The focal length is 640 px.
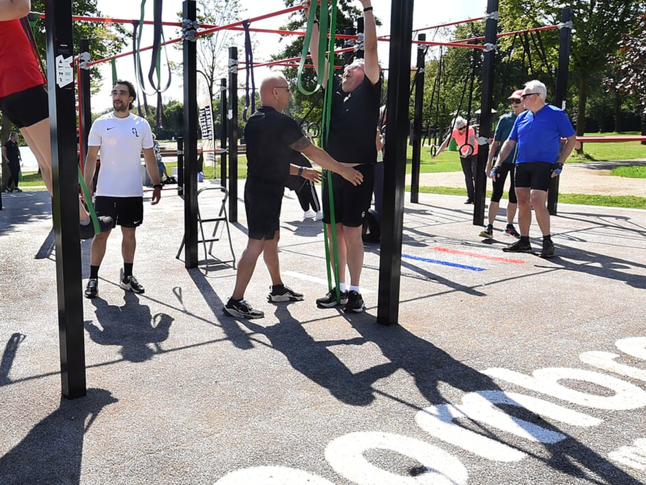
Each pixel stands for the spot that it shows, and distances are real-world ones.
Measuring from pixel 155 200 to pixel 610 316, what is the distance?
375 centimetres

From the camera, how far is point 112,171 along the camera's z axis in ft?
17.3

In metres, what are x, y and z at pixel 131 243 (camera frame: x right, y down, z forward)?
(-1.75, 0.01, 5.67)

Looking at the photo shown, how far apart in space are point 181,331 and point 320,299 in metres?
1.24

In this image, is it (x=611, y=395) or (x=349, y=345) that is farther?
(x=349, y=345)

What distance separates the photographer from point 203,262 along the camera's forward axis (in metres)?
7.00

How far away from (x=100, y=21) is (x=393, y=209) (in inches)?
145

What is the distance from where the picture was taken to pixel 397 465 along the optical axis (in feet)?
9.01

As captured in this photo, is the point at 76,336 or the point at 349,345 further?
the point at 349,345

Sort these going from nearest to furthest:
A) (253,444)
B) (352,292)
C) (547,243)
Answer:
(253,444)
(352,292)
(547,243)

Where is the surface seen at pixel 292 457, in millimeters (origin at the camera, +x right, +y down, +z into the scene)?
(-142, 905, 2761)

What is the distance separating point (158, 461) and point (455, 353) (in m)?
2.15

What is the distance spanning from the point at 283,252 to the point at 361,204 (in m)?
3.03

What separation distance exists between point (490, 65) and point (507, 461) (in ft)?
25.1

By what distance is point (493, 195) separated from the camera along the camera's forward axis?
9.12 meters

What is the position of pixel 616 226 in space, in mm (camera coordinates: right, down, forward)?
(4056, -239, 9774)

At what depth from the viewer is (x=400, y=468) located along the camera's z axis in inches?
107

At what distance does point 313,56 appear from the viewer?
5059mm

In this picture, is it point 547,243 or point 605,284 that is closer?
point 605,284

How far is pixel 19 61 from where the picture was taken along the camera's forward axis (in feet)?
11.1

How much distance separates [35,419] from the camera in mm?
3011

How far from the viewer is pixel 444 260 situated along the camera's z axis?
23.7ft

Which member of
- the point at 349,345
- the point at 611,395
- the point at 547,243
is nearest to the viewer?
the point at 611,395
